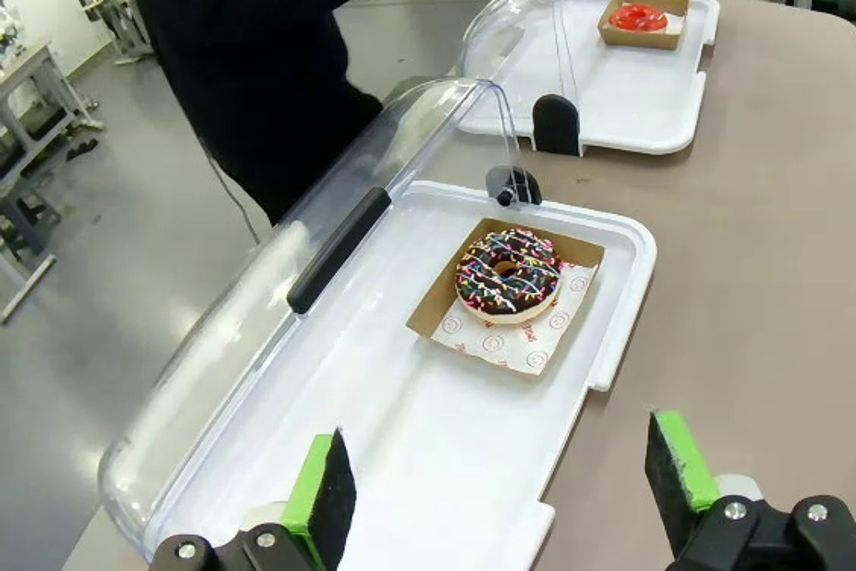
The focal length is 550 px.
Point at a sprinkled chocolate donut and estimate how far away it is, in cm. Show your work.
Location: (507, 280)
Opposite edges: (457, 275), (559, 275)
Size in pixels = 559 − 457 = 102 px
Physical size ≈ 9.0 cm
Distance from the camera = focal length × physical size / size in pixels = 550 × 9.0 / 102 = 48.5 cm
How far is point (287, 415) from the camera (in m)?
0.462
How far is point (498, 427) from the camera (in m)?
0.418
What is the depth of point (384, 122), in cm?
41.4
